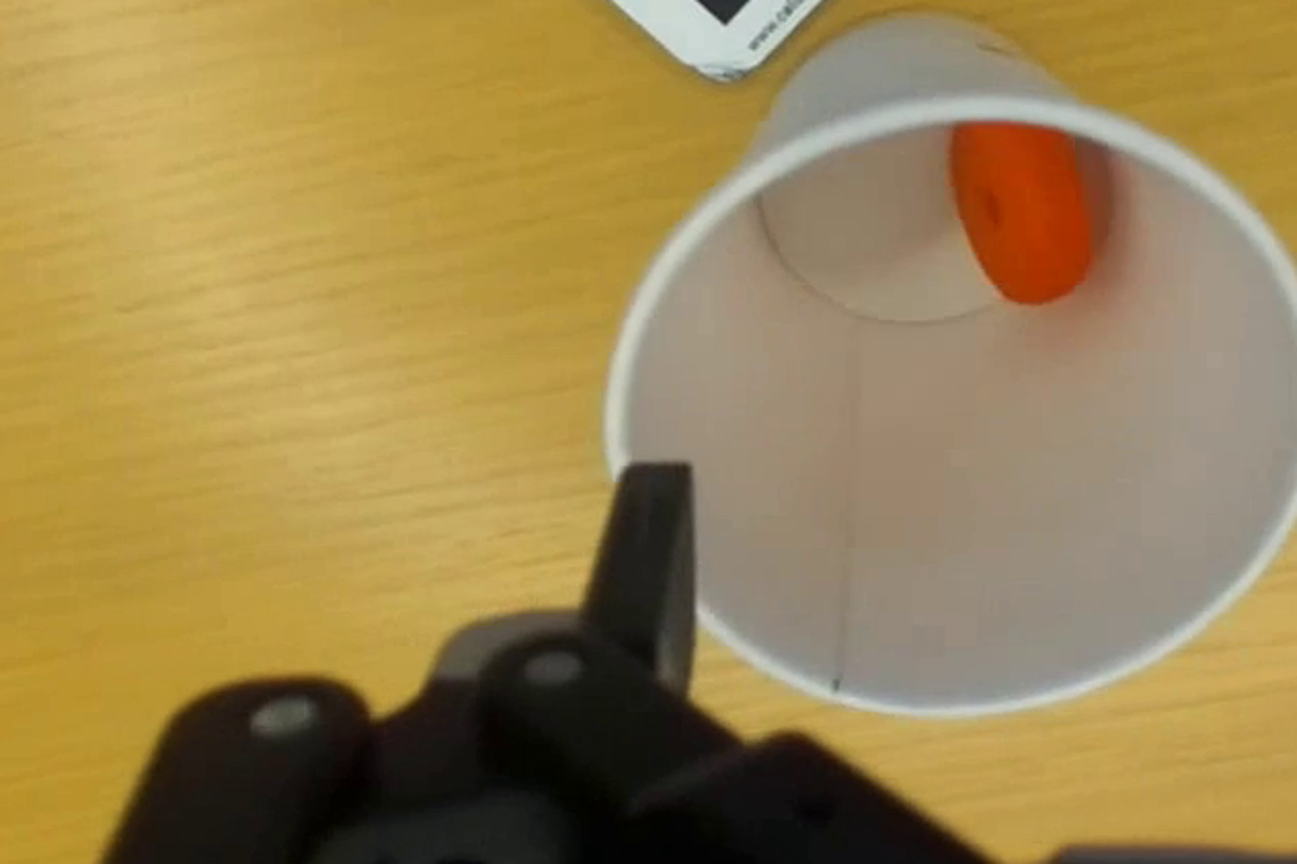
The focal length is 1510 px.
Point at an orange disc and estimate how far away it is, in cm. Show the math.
Pixel: (1020, 218)
Opposite edges: (958, 218), (1093, 205)
Apparent span = √((1093 - 958)² + (218 - 205)²) = 136 px
Physical span ≈ 2.4 cm
Depth = focal length × physical span / apparent span = 1510 × 2.4 / 136 = 26.6 cm
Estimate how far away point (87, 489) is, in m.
0.318
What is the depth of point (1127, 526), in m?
0.223
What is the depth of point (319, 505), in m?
0.320
